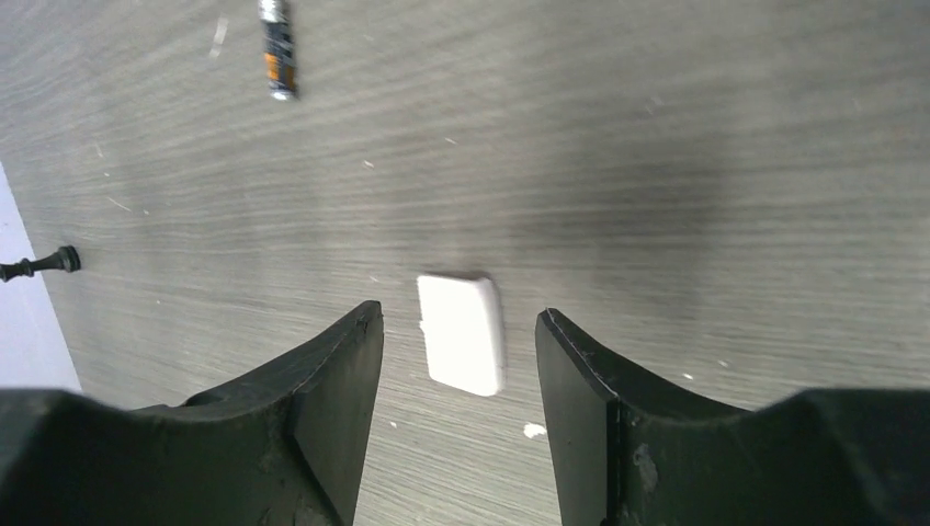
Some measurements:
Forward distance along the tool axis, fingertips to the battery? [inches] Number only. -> 4.8
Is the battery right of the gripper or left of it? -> left
